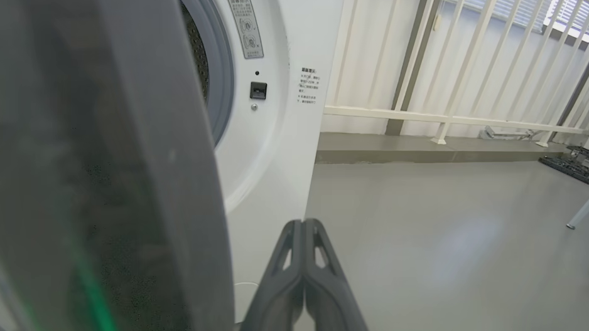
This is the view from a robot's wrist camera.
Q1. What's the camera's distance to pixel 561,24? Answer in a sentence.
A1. The z-distance from the camera to pixel 561,24 is 162.8 cm.

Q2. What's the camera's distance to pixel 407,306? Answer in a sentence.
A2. The z-distance from the camera to pixel 407,306 is 69.0 cm.

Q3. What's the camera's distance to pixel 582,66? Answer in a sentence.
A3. The z-distance from the camera to pixel 582,66 is 182.8 cm.

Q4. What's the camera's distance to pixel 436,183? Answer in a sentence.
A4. The z-distance from the camera to pixel 436,183 is 136.5 cm.

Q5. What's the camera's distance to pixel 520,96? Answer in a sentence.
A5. The z-distance from the camera to pixel 520,96 is 174.2 cm.

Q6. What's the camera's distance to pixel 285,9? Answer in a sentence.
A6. The z-distance from the camera to pixel 285,9 is 35.8 cm.

